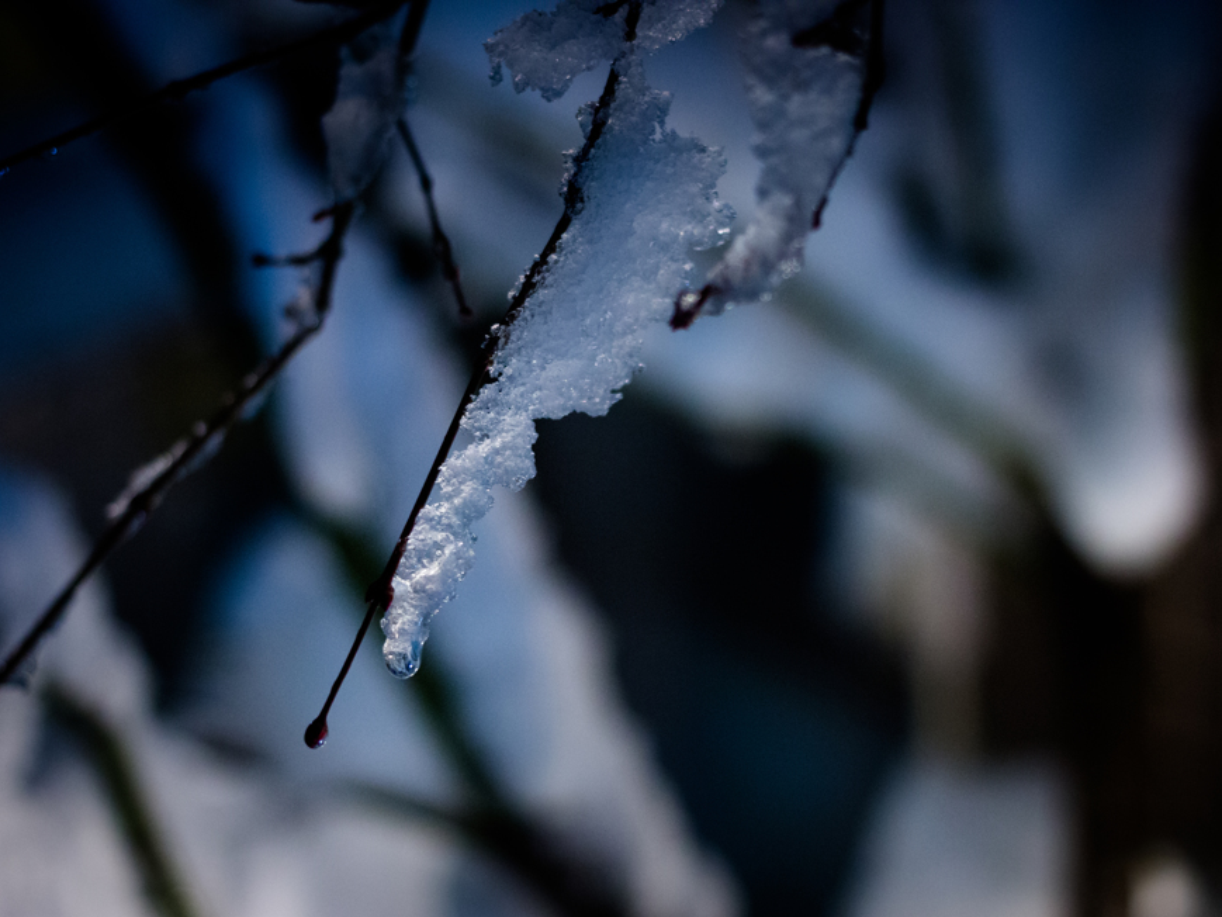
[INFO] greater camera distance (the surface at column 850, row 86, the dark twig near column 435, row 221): The dark twig near column 435, row 221.
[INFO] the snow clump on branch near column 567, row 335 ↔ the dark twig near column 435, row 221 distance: 3 cm.
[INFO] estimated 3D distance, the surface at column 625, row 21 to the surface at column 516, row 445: 6 cm.
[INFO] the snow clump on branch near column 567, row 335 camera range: 10 cm.
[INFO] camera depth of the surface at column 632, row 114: 10 cm.
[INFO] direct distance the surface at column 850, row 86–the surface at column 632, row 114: 3 cm.
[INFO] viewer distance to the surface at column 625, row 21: 10 cm.
